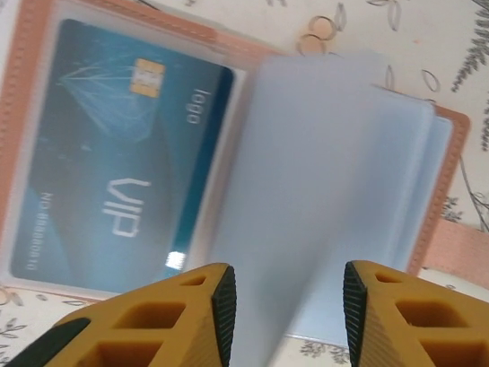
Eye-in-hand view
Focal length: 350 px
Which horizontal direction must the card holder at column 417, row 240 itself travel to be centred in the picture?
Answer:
Left.
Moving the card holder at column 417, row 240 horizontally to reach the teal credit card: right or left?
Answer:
Left.
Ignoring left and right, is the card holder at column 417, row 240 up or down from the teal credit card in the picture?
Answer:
Down.
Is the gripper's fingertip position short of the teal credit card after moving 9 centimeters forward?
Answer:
No.
